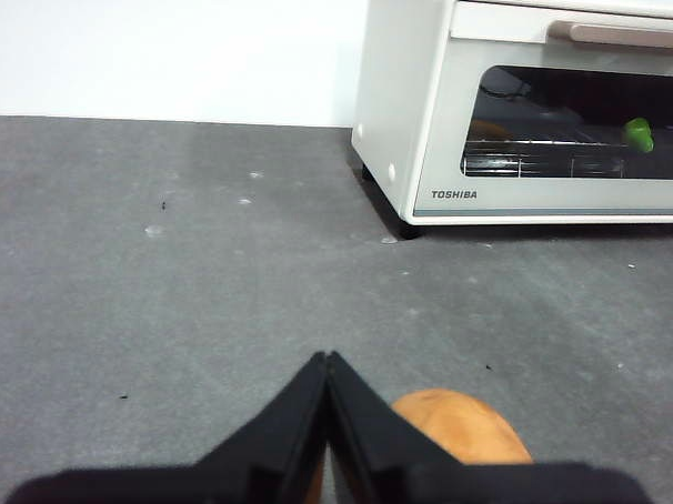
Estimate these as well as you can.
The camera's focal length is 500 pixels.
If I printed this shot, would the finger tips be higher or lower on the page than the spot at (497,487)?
higher
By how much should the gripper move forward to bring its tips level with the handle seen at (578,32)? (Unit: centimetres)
28.0
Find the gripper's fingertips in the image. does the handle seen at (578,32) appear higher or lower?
higher
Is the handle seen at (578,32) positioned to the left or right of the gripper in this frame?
right
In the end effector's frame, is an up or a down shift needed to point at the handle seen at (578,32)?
up
